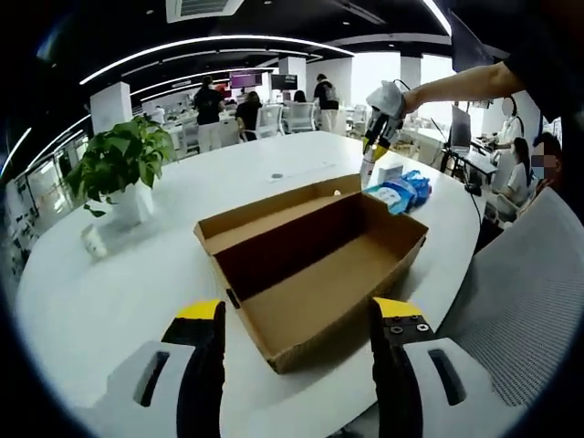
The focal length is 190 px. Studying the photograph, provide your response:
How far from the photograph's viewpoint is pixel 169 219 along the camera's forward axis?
444 mm

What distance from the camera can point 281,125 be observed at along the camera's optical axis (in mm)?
2762

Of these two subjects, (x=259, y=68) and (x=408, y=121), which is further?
(x=259, y=68)

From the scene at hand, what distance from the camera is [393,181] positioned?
0.510 meters

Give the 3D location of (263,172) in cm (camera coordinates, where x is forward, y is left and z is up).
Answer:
(67.2, 12.7, 16.1)

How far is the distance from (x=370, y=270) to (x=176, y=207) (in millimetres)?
536

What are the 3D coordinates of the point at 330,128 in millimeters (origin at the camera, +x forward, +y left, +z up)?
(3625, -655, 1816)

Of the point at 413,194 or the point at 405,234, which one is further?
the point at 413,194

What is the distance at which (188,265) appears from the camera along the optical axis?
319 mm

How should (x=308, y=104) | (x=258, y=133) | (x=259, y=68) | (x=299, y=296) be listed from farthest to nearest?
(x=259, y=68)
(x=308, y=104)
(x=258, y=133)
(x=299, y=296)

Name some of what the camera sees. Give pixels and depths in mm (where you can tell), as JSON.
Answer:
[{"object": "wipes pack", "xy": [399, 190], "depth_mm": 475}, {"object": "potted plant", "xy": [114, 169]}, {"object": "open cardboard shoe box", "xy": [315, 265], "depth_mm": 324}, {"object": "white table", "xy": [137, 292]}, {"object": "small white carton", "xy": [383, 173], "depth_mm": 541}]

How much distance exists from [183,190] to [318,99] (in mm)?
3527

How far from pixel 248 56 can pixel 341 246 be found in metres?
6.932

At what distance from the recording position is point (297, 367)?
7.36 inches

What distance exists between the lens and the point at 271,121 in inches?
99.42

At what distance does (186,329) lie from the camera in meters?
0.069

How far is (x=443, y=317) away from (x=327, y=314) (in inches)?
7.90

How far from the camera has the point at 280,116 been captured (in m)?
2.600
